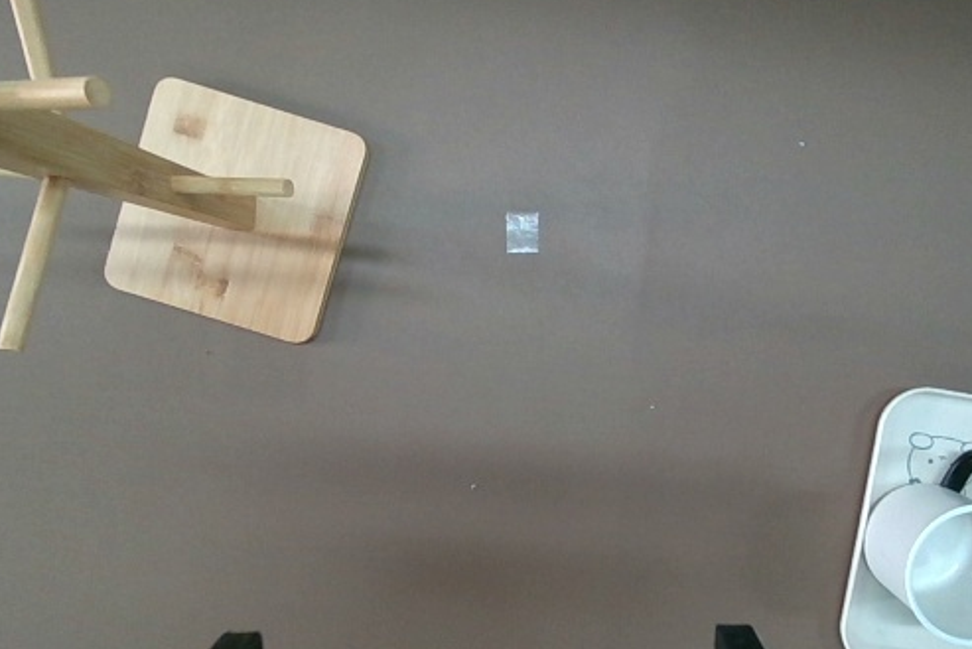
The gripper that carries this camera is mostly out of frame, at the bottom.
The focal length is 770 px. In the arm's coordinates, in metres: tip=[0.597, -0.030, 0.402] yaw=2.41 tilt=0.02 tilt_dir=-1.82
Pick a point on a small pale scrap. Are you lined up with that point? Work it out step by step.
Small pale scrap: at (521, 221)
Where the gripper would land: (535, 403)
Gap right in the picture ≈ -0.007 m
Gap up in the picture ≈ 0.135 m
Picture right, in the arm's axes = (cos(yaw), sin(yaw)) = (cos(2.41), sin(2.41)) = (-0.744, 0.668)
Picture up, in the arm's axes = (-sin(yaw), cos(yaw)) = (-0.668, -0.744)
Move = gap right × picture right + gap up × picture up = -0.007 × (-0.744, 0.668) + 0.135 × (-0.668, -0.744) = (-0.085, -0.105) m
New position = tip + move = (0.597, -0.030) + (-0.085, -0.105) = (0.512, -0.135) m
Distance to move = √((-0.085)² + (-0.105)²) = 0.135 m
Lined up (within 0.02 m)? 0.135 ≥ 0.02, so no
